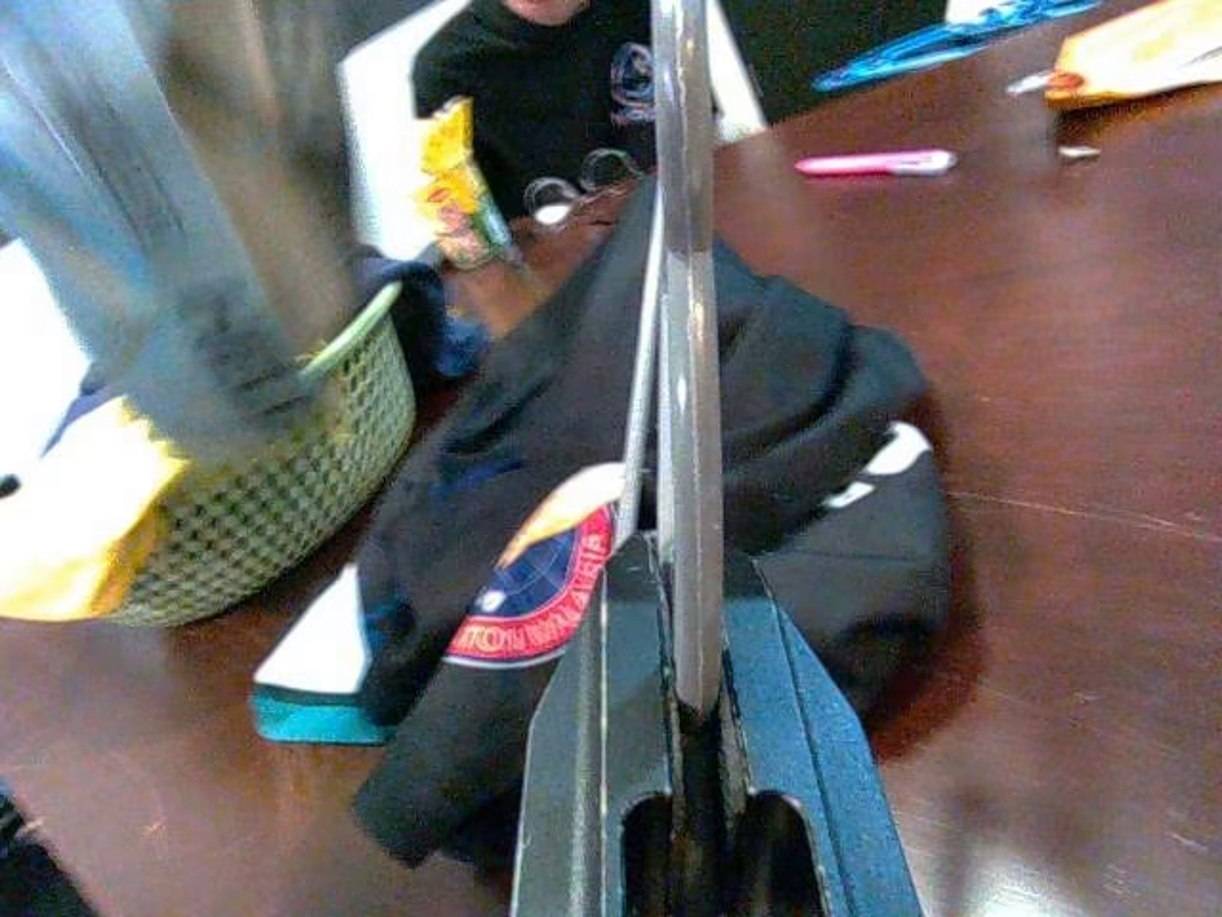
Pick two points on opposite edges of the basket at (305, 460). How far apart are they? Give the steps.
Real span ≈ 20.3 cm
Opposite edges: (130, 624), (406, 366)
Span in the image = √((406 - 130)² + (624 - 366)²) = 378 px
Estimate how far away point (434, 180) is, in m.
0.78
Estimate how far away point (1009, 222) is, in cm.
34.5
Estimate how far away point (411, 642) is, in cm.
24.1
